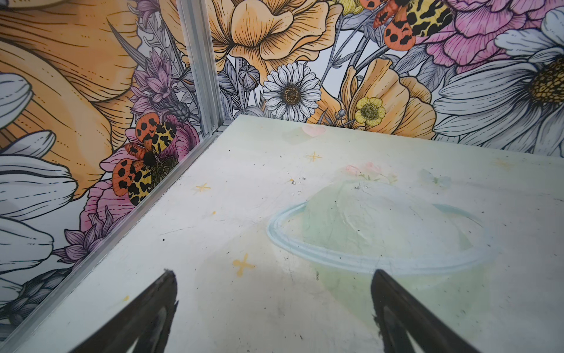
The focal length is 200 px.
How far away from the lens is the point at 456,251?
22.5 cm

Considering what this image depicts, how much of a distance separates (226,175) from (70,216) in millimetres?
193

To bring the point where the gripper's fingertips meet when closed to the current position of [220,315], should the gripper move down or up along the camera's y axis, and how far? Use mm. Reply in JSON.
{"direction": "down", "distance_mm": 72}

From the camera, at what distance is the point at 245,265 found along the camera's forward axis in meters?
0.213

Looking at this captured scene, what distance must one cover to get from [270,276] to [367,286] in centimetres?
9.8

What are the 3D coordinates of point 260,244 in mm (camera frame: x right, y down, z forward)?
(-17, 81, 231)

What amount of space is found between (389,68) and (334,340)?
399 mm

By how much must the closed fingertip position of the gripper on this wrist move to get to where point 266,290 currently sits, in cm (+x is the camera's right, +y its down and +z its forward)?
(-0.8, 5.9, 10.0)

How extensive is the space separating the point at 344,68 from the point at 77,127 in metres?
0.420

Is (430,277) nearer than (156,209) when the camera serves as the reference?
Yes

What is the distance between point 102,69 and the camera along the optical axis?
253mm

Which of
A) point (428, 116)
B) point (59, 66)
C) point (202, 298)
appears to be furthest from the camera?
point (428, 116)

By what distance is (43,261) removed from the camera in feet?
0.735

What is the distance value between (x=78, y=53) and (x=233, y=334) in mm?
322

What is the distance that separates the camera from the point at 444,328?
62 mm

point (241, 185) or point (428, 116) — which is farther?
point (428, 116)

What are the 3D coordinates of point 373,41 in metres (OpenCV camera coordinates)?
(0.173, -0.211, 0.347)

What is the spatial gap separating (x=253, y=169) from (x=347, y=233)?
171 millimetres

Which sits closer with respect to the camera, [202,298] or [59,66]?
[202,298]

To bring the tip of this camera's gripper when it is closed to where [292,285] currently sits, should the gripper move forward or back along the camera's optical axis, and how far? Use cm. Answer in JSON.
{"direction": "forward", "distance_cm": 10.3}

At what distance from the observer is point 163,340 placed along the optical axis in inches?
3.28

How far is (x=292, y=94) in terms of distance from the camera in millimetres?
437

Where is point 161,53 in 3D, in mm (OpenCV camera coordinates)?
(-192, -185, 336)

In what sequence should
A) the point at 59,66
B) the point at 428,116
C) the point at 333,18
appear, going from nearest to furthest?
the point at 59,66 < the point at 333,18 < the point at 428,116

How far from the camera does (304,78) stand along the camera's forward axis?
412 millimetres

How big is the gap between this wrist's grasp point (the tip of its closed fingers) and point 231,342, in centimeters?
11.5

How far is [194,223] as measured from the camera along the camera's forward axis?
25.3 centimetres
